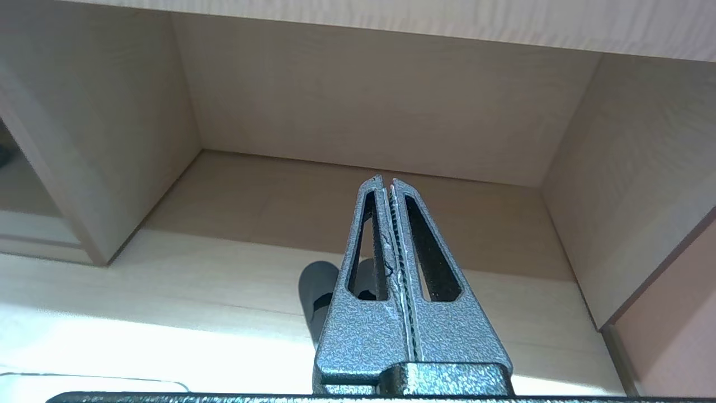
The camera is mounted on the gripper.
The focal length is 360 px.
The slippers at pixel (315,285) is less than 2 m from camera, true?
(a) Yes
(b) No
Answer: a
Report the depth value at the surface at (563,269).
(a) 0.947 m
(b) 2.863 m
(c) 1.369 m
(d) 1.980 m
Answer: a
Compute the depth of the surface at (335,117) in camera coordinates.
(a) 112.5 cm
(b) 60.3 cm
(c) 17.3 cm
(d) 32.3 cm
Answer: a
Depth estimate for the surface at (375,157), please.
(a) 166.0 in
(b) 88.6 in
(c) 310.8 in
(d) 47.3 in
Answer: d
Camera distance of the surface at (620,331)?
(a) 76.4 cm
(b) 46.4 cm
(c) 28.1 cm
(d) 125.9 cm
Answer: a
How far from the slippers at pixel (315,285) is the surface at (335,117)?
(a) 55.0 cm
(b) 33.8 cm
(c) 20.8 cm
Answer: a
